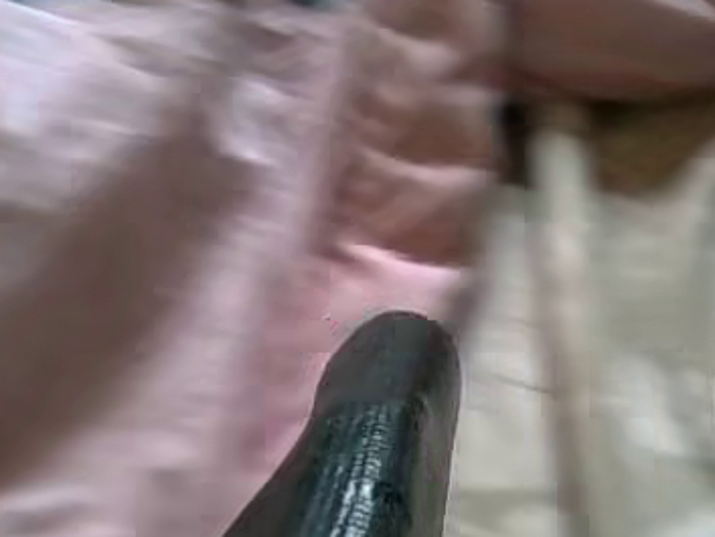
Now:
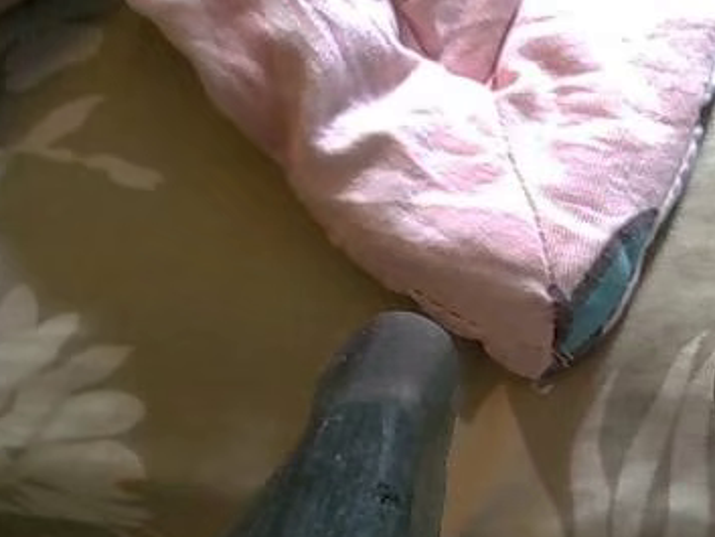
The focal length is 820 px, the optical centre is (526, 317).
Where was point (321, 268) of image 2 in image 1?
out of view
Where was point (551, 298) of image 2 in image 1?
out of view
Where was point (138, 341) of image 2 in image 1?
out of view
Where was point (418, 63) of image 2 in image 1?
out of view
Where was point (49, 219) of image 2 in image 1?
out of view
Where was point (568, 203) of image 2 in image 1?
out of view
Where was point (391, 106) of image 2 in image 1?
out of view
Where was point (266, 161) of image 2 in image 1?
out of view
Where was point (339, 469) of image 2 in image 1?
on the gripper
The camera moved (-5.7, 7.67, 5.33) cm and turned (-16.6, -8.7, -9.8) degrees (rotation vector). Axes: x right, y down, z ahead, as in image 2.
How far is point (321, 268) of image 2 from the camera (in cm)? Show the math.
Same point in image 1: out of view, so can't triangulate
Estimated depth ≈ 18.5 cm
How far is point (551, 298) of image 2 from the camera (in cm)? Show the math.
Same point in image 1: out of view, so can't triangulate
Estimated depth ≈ 16.8 cm
